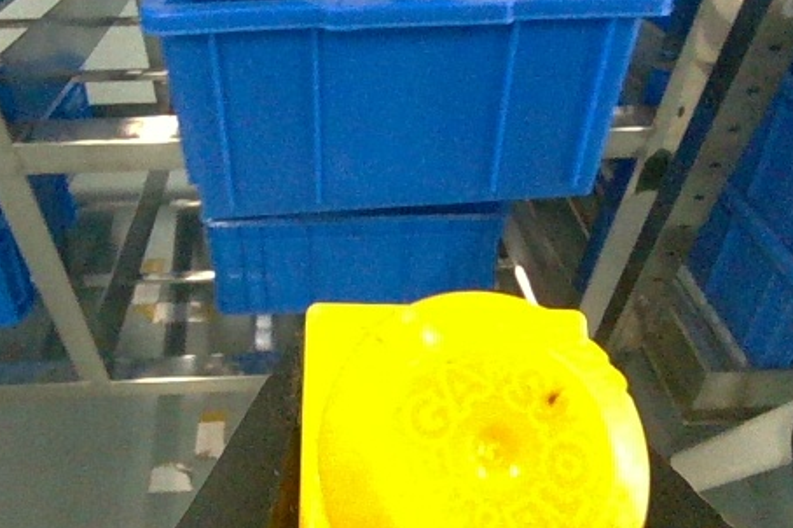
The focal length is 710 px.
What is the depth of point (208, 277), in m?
1.236
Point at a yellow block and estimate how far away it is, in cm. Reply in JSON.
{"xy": [474, 460], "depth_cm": 6.3}
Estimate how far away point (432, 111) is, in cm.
50.4
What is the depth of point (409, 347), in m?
0.069
